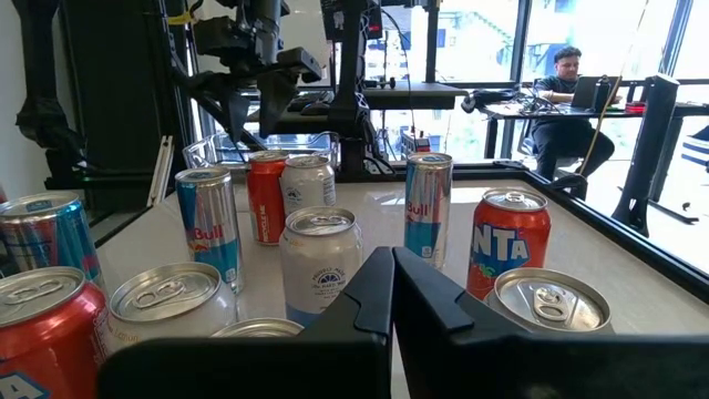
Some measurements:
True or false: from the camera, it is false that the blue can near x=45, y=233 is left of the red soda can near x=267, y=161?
False.
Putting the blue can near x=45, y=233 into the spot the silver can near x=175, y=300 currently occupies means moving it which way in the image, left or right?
Right.
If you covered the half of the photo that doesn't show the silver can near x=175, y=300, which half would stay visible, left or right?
Left.
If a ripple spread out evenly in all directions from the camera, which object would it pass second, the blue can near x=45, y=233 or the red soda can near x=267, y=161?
The red soda can.
